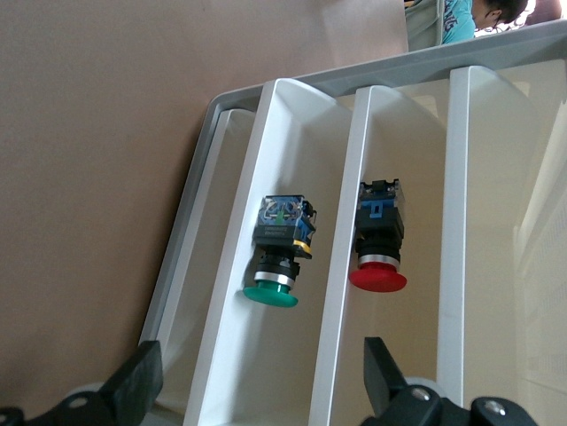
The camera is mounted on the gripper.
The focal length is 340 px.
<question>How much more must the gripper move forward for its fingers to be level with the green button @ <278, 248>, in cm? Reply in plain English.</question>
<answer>The approach-axis offset between the TCP and the green button @ <278, 248> is 8.3 cm.</answer>
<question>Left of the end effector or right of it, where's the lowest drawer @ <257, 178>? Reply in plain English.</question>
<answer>To grasp the lowest drawer @ <257, 178>, the jaws have to slide left.</answer>
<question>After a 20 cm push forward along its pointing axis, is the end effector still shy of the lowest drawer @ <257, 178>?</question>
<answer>No.</answer>
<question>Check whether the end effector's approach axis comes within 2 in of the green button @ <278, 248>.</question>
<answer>Yes.</answer>
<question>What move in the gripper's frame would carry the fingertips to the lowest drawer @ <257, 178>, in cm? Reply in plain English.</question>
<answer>In the end effector's own frame, reaching the lowest drawer @ <257, 178> takes a move of 1.1 cm left, 8.2 cm up and 9.5 cm forward.</answer>
